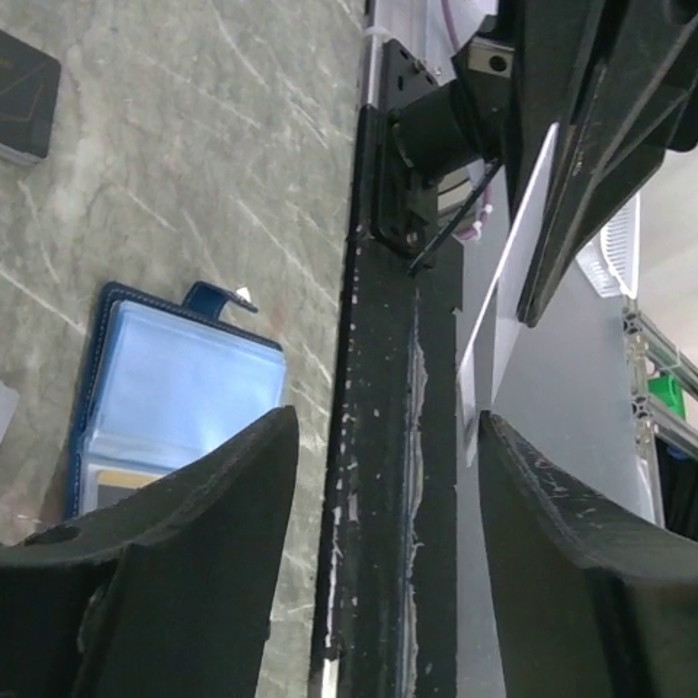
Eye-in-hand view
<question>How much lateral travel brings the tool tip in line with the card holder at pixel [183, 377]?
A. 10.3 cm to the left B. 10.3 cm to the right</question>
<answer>A. 10.3 cm to the left</answer>
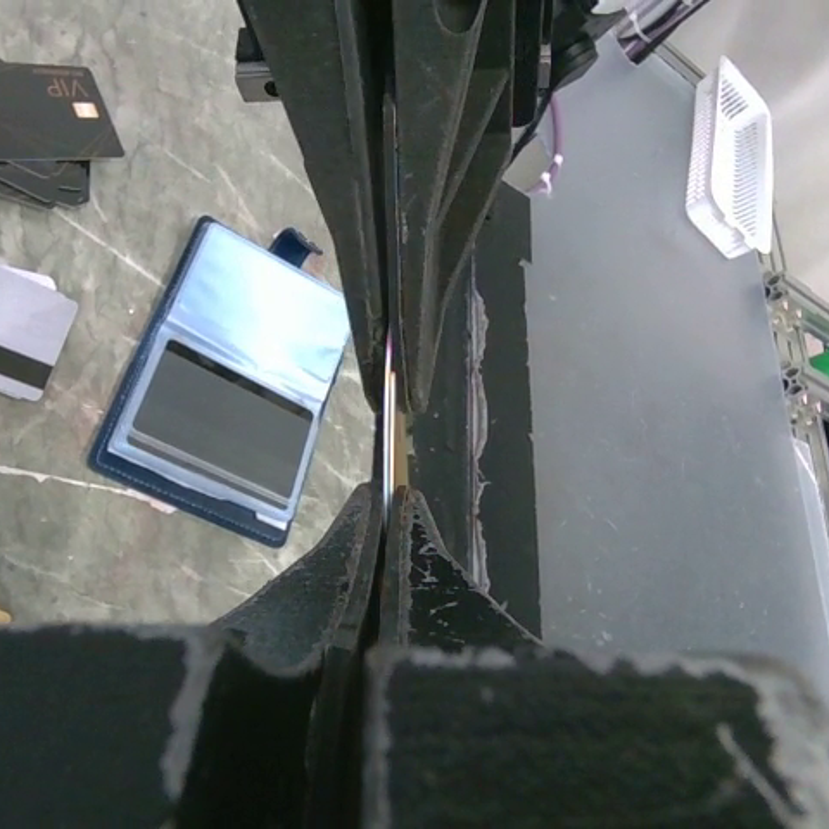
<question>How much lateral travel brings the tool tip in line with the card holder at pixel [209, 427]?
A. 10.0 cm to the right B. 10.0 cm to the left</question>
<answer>B. 10.0 cm to the left</answer>
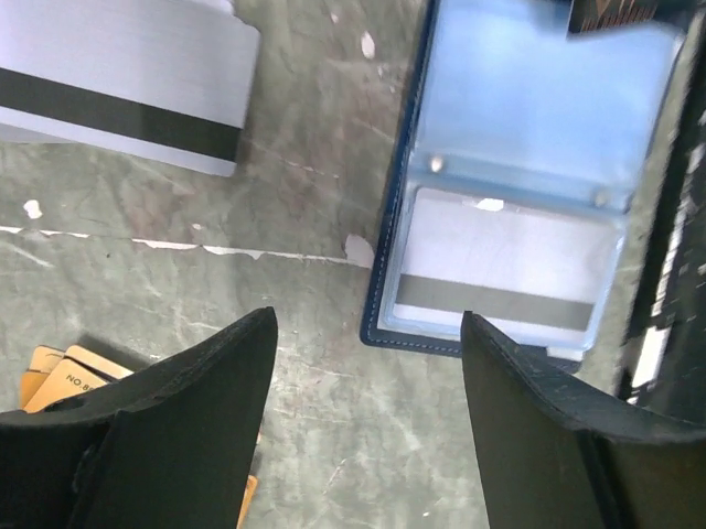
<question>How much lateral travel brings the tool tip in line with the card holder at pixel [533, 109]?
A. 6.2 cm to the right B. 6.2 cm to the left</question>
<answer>A. 6.2 cm to the right</answer>
